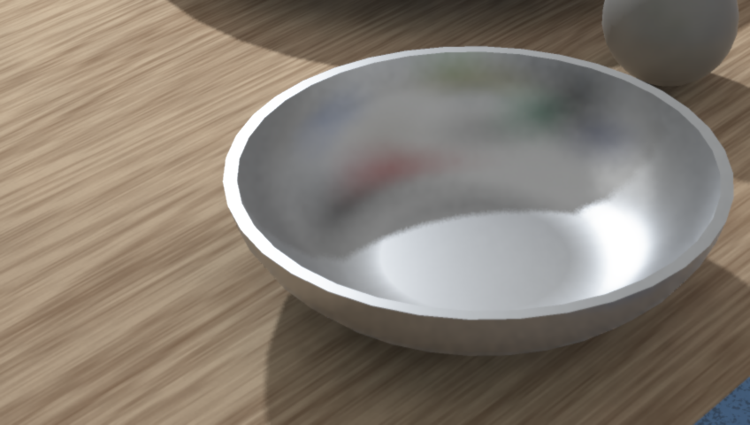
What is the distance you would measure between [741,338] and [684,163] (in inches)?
1.89

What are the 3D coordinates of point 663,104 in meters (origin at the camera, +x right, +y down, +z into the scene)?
(0.072, -0.027, 0.412)

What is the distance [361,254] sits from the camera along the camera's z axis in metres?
0.403

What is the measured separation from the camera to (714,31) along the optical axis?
1.496 feet

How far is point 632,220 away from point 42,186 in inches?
6.13

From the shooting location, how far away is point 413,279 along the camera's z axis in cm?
39.4

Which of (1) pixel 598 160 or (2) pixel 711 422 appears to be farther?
(1) pixel 598 160

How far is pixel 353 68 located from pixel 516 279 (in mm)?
75

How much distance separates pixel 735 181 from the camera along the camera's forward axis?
436 mm

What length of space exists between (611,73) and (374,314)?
0.378 feet

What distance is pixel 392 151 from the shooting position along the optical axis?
0.431 m

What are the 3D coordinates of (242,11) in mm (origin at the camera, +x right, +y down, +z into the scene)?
(-42, -64, 522)

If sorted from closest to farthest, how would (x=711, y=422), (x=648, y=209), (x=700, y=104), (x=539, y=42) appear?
(x=711, y=422) < (x=648, y=209) < (x=700, y=104) < (x=539, y=42)

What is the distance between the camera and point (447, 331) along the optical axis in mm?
343

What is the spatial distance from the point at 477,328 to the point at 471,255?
6.3cm

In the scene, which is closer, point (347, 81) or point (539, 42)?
point (347, 81)

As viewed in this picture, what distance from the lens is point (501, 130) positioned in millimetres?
435

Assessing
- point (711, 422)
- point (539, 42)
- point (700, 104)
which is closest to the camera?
point (711, 422)

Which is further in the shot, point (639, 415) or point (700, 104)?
point (700, 104)

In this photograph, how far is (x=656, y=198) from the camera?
40.6 cm

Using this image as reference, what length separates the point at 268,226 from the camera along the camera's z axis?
39.3 cm

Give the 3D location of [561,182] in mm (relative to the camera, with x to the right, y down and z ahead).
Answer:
(48, -8, 425)

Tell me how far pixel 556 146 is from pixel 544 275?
0.048 m
